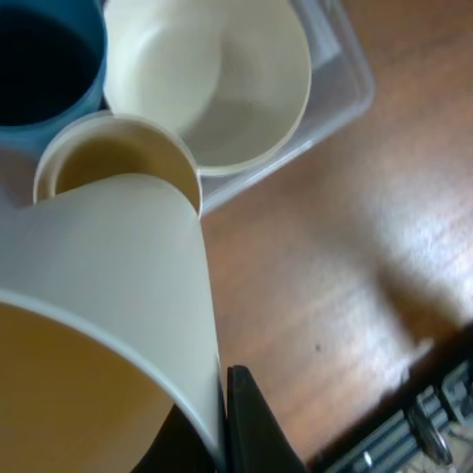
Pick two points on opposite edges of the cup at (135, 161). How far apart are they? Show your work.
True size ≈ 8.0 cm
Endpoints: (44, 154), (196, 166)
Size in the image = √((196 − 44)² + (166 − 154)²) = 152 px
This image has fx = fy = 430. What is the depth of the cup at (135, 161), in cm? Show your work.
Distance from the camera = focal length × true size ÷ size in the image = 430 × 8.0 ÷ 152 = 22.6 cm
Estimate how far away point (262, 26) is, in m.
0.36
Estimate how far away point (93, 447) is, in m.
0.13
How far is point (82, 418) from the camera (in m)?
0.13
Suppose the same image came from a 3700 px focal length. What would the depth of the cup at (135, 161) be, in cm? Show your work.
Distance from the camera = focal length × true size ÷ size in the image = 3700 × 8.0 ÷ 152 = 194.7 cm
